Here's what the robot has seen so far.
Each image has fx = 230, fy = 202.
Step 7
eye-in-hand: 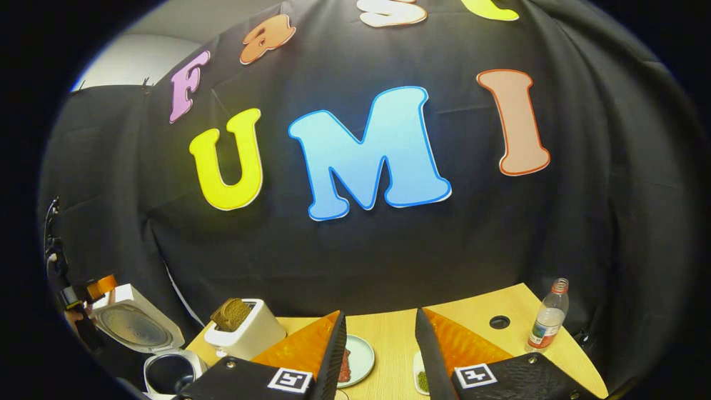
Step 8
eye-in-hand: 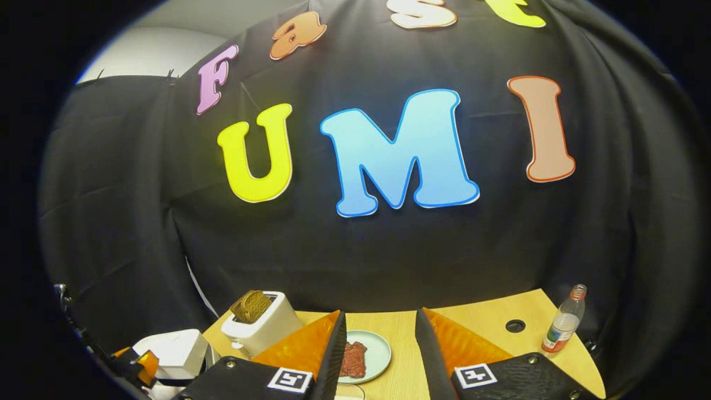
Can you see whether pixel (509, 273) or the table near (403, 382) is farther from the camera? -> Pixel (509, 273).
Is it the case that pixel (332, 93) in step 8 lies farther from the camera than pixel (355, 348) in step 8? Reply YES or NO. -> YES.
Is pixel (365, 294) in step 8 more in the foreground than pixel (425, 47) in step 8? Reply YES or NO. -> NO.
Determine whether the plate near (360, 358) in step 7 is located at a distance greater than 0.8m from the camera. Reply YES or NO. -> NO.
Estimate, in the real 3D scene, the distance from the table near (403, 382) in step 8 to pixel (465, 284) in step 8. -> 0.321m.
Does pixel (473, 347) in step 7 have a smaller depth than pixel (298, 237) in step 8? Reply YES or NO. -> YES.
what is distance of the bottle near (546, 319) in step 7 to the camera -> 0.235m.
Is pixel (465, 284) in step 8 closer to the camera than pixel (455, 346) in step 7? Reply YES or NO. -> NO.
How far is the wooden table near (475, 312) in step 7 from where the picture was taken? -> 0.458m.
